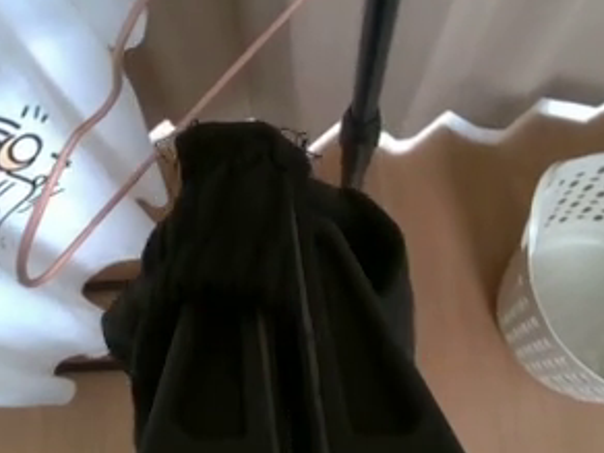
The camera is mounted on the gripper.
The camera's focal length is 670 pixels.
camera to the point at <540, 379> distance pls about 4.2 feet
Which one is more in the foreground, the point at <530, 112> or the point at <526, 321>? the point at <526, 321>
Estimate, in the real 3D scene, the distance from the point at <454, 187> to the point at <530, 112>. about 0.7 feet
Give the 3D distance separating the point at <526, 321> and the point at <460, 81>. about 1.5 feet
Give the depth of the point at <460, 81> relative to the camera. about 4.3 feet
